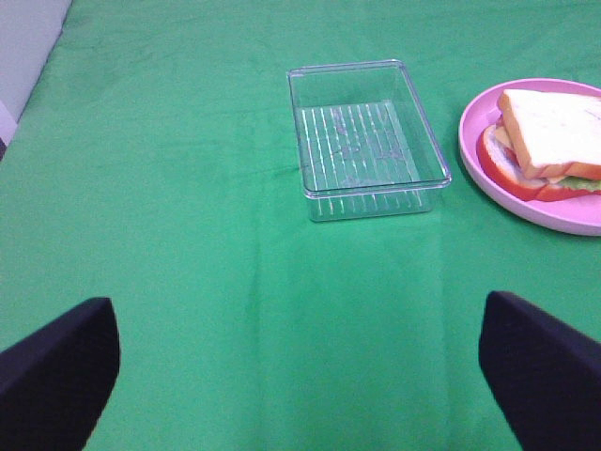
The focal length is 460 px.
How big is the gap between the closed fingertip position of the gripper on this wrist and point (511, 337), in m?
0.05

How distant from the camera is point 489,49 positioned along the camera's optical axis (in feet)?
2.05

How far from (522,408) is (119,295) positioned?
36.3 centimetres

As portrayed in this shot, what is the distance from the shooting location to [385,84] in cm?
54.4

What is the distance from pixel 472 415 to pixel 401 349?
66 millimetres

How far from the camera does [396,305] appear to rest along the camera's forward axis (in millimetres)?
390

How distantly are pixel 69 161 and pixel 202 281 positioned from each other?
0.22 meters

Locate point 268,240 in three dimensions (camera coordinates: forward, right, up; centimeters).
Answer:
(43.6, -2.9, -3.3)

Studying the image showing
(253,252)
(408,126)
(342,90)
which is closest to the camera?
(253,252)

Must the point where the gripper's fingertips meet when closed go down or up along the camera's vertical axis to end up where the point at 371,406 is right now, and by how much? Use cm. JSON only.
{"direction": "down", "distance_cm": 11.5}

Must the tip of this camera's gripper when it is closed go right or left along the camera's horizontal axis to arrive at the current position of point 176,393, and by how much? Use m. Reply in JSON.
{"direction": "left", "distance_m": 0.092}

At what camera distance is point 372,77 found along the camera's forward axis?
21.13 inches

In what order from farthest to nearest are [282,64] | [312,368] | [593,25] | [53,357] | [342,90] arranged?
[593,25], [282,64], [342,90], [312,368], [53,357]

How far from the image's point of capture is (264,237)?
43.8 centimetres

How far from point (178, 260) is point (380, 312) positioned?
0.608 feet

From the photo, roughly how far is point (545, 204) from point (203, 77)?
42.3cm

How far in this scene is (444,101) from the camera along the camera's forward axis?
0.56 meters

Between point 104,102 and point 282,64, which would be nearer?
point 104,102

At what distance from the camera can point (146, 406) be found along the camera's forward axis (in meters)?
0.34

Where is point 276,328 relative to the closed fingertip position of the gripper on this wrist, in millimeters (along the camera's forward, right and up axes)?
(259, -18, -69)

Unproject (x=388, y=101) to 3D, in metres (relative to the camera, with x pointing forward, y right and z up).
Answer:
(0.555, 0.107, 0.123)

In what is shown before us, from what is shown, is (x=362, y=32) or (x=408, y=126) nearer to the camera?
(x=408, y=126)

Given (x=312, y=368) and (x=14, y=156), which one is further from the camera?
(x=14, y=156)

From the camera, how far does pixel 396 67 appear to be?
0.53m

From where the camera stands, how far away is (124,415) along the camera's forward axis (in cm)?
34.1

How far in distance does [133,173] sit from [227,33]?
0.925 feet

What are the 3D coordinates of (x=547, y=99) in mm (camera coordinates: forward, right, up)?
(482, 257, 109)
